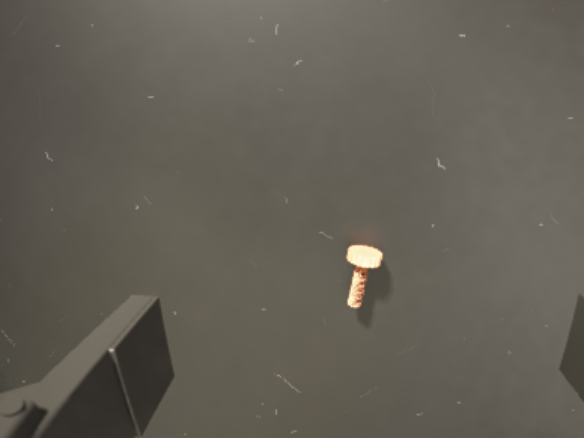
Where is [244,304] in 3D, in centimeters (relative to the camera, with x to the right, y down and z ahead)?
(-2.3, 4.0, 19.0)

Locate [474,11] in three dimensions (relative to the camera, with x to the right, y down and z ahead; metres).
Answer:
(0.075, -0.088, 0.145)

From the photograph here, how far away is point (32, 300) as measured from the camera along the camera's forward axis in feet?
0.68

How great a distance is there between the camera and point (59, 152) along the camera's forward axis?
0.599 ft

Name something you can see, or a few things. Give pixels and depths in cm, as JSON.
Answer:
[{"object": "bolt", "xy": [363, 262], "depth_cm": 16.3}]

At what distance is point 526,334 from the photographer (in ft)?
0.58

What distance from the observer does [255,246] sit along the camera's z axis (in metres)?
0.18

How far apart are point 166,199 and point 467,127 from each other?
135 mm

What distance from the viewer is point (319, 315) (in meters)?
0.19

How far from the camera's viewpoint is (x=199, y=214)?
0.595ft

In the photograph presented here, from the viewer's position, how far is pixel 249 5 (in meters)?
0.16

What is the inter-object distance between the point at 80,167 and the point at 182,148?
0.186 ft

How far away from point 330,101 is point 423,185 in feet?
0.17

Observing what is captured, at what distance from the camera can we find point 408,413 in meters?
0.20

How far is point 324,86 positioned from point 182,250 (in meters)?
0.10
